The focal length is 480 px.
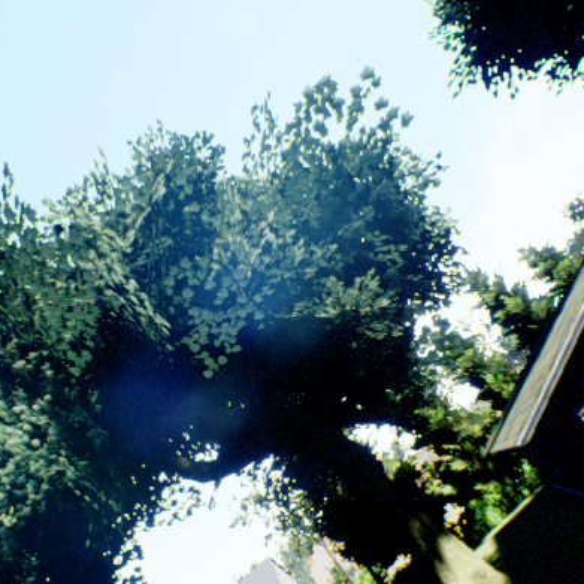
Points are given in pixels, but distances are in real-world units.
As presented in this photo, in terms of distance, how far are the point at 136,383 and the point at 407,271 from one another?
41.2 feet

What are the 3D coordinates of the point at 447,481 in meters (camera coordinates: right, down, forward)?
(10.62, 13.33, 33.49)

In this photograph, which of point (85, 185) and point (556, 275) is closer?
point (85, 185)

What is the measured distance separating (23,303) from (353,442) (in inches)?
603

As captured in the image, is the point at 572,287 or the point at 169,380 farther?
the point at 572,287

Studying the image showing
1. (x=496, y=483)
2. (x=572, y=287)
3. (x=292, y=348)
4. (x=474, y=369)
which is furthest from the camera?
(x=474, y=369)

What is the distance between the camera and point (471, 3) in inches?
752

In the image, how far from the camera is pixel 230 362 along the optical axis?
19.6m

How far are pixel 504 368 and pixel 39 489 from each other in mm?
32714

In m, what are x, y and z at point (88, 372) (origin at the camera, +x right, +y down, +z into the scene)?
(-6.24, 2.46, 13.74)

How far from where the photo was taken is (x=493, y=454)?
3320 centimetres

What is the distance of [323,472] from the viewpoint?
82.5 feet

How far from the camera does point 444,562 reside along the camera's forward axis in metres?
17.9

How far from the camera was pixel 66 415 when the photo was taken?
1607 centimetres

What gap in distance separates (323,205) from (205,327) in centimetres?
1002

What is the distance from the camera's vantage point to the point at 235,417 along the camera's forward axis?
16.1 meters

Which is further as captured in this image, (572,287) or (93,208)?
(572,287)

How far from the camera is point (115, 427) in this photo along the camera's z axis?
17.8m

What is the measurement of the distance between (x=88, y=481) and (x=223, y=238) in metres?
9.38

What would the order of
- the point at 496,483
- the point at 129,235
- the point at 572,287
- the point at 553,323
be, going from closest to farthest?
the point at 129,235 < the point at 572,287 < the point at 553,323 < the point at 496,483

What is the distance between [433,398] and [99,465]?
1107 inches

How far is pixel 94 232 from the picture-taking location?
531 inches

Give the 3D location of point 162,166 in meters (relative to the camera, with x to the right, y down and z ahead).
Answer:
(-3.86, -3.58, 14.11)
